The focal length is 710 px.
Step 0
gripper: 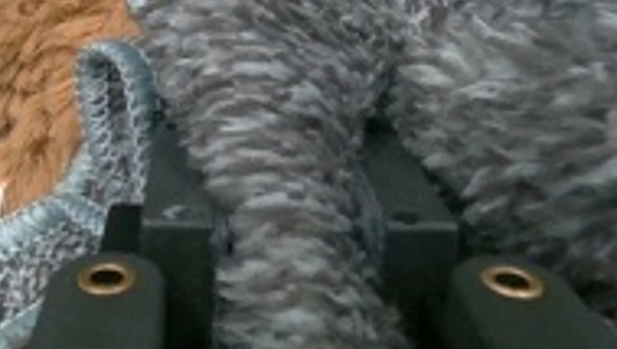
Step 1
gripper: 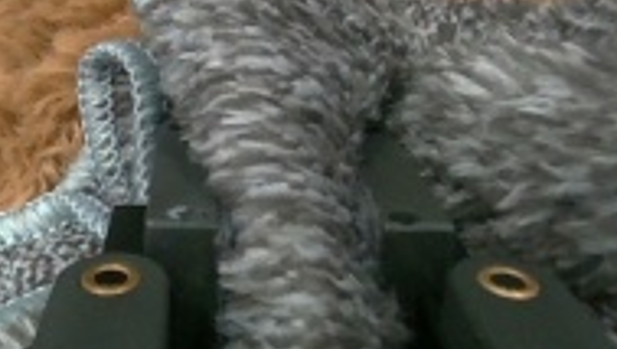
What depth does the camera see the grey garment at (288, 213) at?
around 81 mm
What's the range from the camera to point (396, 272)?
around 82 mm
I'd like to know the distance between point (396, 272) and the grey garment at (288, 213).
around 13 mm
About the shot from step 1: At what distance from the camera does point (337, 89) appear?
around 95 mm
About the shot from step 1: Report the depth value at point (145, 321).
around 64 mm
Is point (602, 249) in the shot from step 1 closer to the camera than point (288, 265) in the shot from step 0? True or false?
false
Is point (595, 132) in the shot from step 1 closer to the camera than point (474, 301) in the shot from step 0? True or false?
false
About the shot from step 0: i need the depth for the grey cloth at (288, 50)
around 92 mm
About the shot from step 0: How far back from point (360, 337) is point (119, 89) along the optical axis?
around 29 mm
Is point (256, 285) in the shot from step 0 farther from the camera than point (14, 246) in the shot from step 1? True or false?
false
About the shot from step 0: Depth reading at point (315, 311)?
around 73 mm
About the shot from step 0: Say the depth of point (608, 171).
around 86 mm
